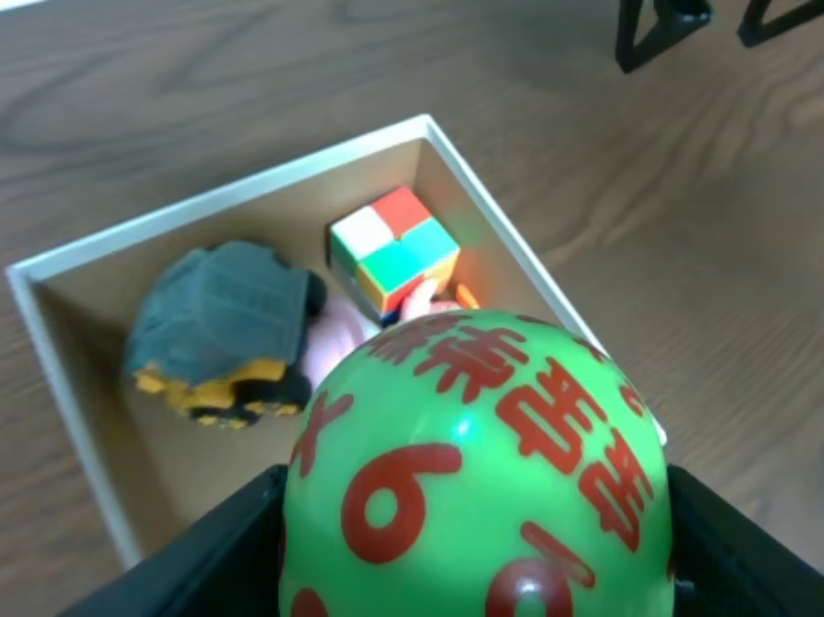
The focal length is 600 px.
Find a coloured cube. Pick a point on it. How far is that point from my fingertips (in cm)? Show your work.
Where the fingertips would meet: pixel (462, 499), depth ≈ 9.5 cm
Coloured cube: pixel (392, 251), depth ≈ 30.3 cm
Forward = object depth - fingertip depth = 30.3 - 9.5 = 20.8 cm
Right of the fingertips ≈ -3.8 cm
Down from the fingertips ≈ -5.2 cm
Distance = √(forward² + right² + down²) = √(20.8² + (-3.8)² + (-5.2)²) = 21.8 cm
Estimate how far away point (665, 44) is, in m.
0.293
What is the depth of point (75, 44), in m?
0.393
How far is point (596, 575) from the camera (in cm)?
7.0
